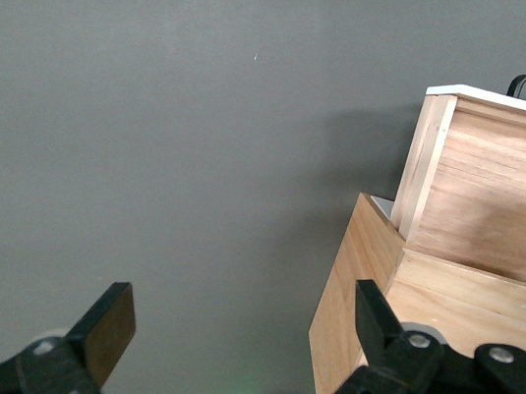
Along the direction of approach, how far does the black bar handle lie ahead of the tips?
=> 251 mm
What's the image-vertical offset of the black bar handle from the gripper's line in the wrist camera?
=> 124 mm up
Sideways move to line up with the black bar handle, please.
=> 273 mm right
